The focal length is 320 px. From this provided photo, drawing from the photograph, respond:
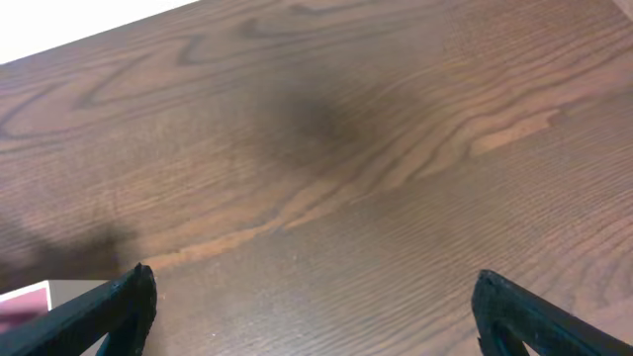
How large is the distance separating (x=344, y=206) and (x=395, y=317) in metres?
0.119

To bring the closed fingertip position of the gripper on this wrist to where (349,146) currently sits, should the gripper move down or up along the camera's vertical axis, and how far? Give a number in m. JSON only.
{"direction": "up", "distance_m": 0.069}

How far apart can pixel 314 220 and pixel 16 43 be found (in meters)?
0.447

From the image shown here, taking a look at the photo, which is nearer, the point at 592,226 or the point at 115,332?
the point at 115,332

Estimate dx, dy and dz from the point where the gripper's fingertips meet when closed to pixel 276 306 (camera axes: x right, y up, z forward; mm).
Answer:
(-36, -93, 221)

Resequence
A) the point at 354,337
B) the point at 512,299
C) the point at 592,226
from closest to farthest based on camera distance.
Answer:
the point at 512,299 → the point at 354,337 → the point at 592,226

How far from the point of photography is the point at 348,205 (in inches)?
13.57

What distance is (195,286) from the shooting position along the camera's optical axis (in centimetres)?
32.5

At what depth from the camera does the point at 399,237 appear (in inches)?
13.02

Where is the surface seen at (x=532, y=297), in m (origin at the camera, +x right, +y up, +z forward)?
(0.052, -0.029, 0.075)

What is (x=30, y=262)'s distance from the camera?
341 mm

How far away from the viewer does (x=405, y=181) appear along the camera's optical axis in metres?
0.350

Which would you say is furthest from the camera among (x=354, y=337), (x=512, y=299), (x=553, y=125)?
(x=553, y=125)

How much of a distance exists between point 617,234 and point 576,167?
7.6 cm

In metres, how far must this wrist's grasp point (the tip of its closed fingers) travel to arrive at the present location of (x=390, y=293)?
0.245

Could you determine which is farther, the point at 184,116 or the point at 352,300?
the point at 184,116

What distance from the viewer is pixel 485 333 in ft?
0.287

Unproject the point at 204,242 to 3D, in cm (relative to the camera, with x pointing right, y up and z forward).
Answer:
(-11.6, -7.0, 33.9)

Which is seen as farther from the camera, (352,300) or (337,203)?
(337,203)

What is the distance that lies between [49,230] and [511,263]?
0.491 m

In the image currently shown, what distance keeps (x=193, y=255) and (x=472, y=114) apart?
0.350m

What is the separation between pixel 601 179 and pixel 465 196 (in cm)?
14.9

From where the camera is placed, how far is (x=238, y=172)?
0.363 metres

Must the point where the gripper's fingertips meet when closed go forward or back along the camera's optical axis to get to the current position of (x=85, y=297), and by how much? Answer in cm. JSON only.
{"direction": "back", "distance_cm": 2.0}

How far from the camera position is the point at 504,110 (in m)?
0.373

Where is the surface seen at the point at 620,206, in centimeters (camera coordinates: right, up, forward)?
(32.0, -3.1, 33.2)

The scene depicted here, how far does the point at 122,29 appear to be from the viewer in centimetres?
43.8
